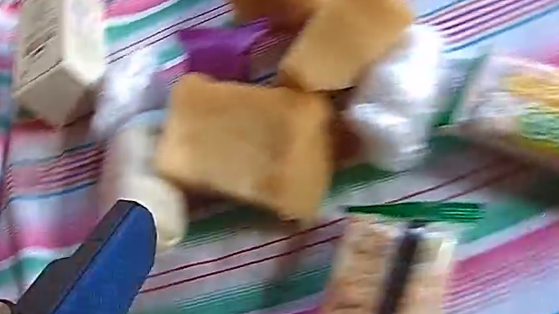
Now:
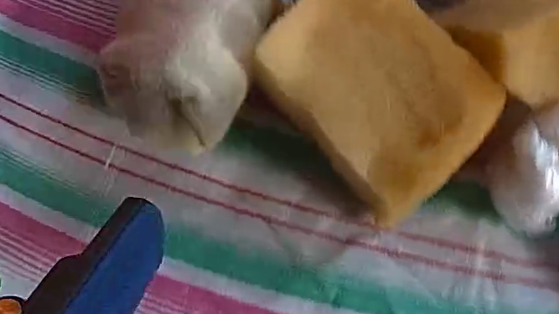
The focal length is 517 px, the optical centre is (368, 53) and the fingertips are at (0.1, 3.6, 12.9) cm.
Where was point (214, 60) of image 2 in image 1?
[141, 189]
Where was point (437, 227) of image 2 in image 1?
[351, 204]
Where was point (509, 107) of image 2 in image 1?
[336, 98]
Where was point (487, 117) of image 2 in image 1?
[308, 117]
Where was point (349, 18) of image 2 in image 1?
[202, 120]
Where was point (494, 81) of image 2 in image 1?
[301, 93]
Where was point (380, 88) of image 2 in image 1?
[237, 145]
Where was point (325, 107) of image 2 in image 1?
[216, 177]
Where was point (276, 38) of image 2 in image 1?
[165, 157]
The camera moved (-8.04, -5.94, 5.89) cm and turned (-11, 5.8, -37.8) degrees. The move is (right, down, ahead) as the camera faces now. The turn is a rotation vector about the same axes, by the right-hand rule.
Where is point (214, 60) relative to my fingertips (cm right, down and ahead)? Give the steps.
In image 1: (141, 189)
Lens distortion: noticeable, but triangulation still works here
With the camera's turn undone = (141, 189) rotated by (11, -5.8, 37.8) degrees = (73, -93)
Shift in y = -93 − 60 = -153 px
Pixels from centre = -93 − 53 = -146 px
Depth = (focal length × move down − pixels from centre × move ahead) / shift = (517 × (-5.94) − (-146) × 5.89) / (-153) = (-3070.98 − (-859.94)) / (-153) = -2211.04 / (-153) = 14.5 cm
Right of the camera = (x − centre x) × depth / focal length = (214 − 368) × 14.5 / 517 = -4.3 cm
Down from the camera = (y − centre y) × depth / focal length = (60 − 53) × 14.5 / 517 = 0.2 cm
From the fingertips = (right, down, depth) − fingertips = (-4.3, 0.2, 14.5) − (0.1, 3.6, 12.9) = (-4.4, -3.4, 1.6) cm
Is that point where the fingertips would close? no
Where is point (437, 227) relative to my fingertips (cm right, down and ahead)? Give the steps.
In image 1: (351, 204)
Lens distortion: small
With the camera's turn undone = (351, 204) rotated by (11, -5.8, 37.8) degrees = (246, 52)
Shift in x = 246 − 437 = -191 px
Pixels from centre = 246 − 368 = -122 px
Depth = (focal length × move right − pixels from centre × move ahead) / shift = (517 × (-8.04) − (-122) × 5.89) / (-191) = (-4156.68 − (-718.58)) / (-191) = -3438.1 / (-191) = 18.0 cm
Right of the camera ≈ 2.5 cm
Down from the camera ≈ 6.4 cm
From the fingertips = (right, down, depth) − fingertips = (2.5, 6.4, 18.0) − (0.1, 3.6, 12.9) = (2.4, 2.8, 5.1) cm
Is that point where the fingertips would close? no
